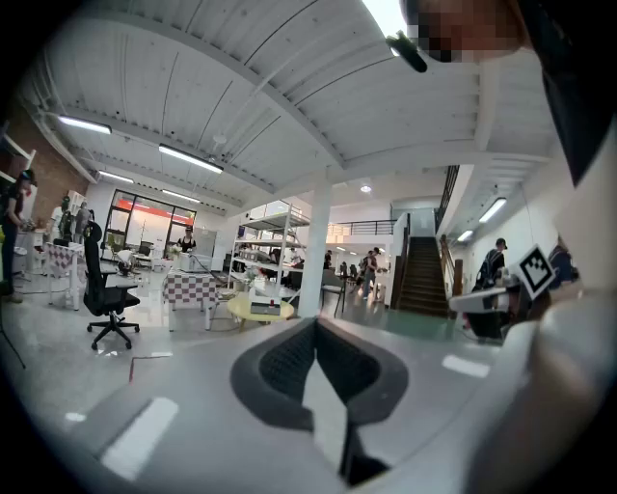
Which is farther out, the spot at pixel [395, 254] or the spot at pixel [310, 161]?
the spot at pixel [395, 254]

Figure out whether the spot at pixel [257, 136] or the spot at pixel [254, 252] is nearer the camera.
the spot at pixel [257, 136]

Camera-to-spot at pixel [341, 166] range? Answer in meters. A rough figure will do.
about 2.1 metres

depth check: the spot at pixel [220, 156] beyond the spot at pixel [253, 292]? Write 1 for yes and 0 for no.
1

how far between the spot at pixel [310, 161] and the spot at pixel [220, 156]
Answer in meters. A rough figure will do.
about 1.8 metres

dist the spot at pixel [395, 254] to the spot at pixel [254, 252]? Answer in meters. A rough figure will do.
about 3.2 metres

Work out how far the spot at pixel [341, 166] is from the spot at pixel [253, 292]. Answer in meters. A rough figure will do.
about 2.2 metres

